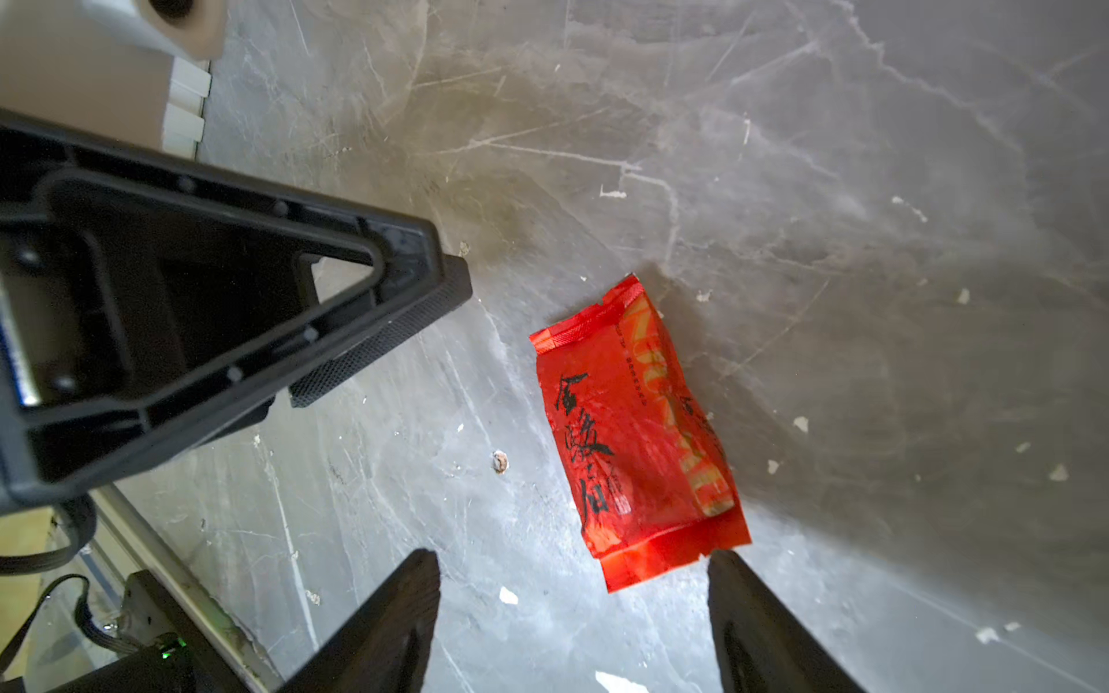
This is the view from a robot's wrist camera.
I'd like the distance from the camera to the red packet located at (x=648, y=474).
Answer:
About 0.132 m from the camera.
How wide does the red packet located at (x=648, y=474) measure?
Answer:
0.055 m
